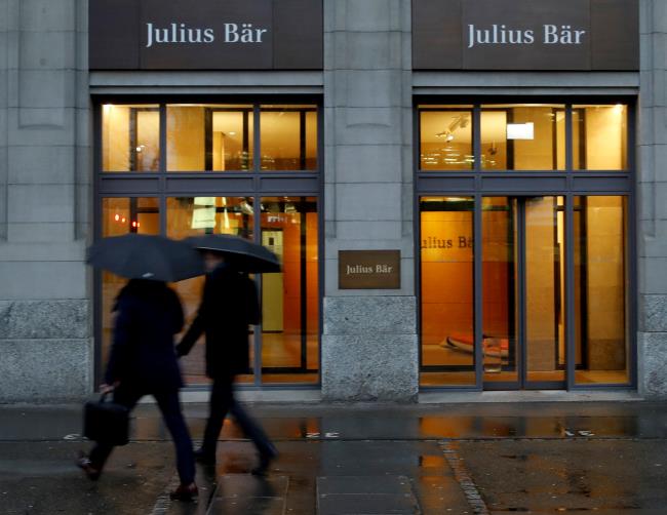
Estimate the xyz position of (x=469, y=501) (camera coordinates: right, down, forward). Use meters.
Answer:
(1.06, 1.90, 7.10)

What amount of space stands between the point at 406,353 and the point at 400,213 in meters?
1.78

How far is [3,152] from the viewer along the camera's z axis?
11547mm

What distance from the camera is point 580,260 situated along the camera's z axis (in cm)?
1232

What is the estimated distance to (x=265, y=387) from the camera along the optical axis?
12148mm

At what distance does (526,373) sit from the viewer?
12273mm

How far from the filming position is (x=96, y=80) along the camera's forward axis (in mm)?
11766

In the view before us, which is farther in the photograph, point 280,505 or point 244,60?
point 244,60

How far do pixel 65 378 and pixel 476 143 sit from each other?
6.15 metres

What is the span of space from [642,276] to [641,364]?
114cm

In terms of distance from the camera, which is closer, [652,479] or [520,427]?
[652,479]

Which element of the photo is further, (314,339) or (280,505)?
(314,339)

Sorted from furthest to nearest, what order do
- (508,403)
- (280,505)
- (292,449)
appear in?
(508,403) → (292,449) → (280,505)

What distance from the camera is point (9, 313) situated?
11461 mm

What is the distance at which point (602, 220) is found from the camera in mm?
12289

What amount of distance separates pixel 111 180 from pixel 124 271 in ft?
18.7

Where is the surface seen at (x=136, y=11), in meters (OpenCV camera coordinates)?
(-2.53, -3.17, 11.72)

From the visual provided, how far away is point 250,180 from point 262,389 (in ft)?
9.17

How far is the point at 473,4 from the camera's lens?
38.9ft

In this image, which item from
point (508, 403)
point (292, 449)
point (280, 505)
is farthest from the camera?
point (508, 403)

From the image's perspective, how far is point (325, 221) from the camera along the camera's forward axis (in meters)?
11.7

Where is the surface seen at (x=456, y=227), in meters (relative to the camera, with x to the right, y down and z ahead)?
(1.64, -0.40, 12.14)

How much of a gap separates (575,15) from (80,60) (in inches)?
254
